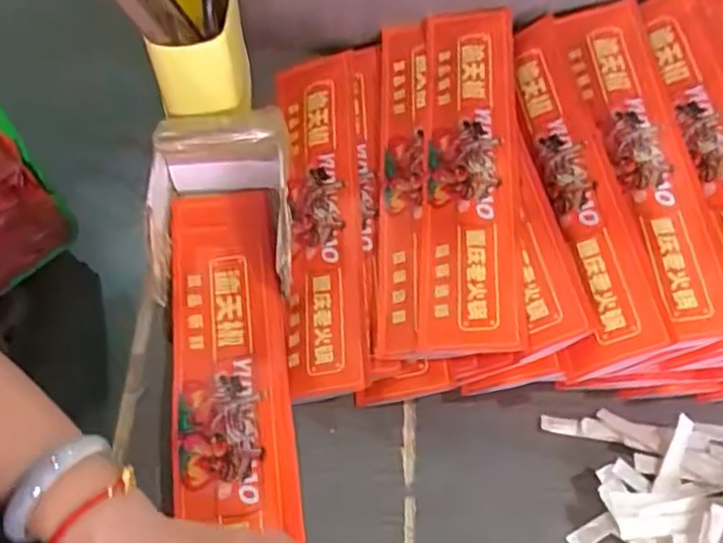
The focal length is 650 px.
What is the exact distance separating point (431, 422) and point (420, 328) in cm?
6.9

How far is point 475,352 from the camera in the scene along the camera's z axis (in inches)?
17.48

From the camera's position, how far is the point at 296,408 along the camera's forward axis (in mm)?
458

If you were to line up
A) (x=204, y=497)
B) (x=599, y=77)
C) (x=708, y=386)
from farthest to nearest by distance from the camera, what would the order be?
(x=599, y=77), (x=708, y=386), (x=204, y=497)

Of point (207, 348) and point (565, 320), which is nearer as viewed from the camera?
point (565, 320)

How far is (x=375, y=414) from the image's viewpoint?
0.455 m

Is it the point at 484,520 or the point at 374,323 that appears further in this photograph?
the point at 374,323

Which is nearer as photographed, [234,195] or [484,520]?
[484,520]

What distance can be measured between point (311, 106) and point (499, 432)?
0.329 meters

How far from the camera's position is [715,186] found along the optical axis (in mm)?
467

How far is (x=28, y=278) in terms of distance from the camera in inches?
47.87

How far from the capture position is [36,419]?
1.165 feet

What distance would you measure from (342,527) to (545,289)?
0.704 ft

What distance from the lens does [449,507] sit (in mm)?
419

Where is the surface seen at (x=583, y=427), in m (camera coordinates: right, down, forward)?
(0.160, 0.114, 0.452)

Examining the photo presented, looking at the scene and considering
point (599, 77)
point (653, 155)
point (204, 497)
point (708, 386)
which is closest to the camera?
point (204, 497)

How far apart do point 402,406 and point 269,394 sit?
95mm

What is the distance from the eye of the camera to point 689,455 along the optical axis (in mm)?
431

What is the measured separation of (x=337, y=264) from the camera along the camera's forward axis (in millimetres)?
503

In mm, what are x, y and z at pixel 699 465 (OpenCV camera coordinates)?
(233, 134, 428)

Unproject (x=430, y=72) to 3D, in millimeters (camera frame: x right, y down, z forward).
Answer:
(61, -167, 600)

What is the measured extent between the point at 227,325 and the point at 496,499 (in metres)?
0.232

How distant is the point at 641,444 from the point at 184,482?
0.315m
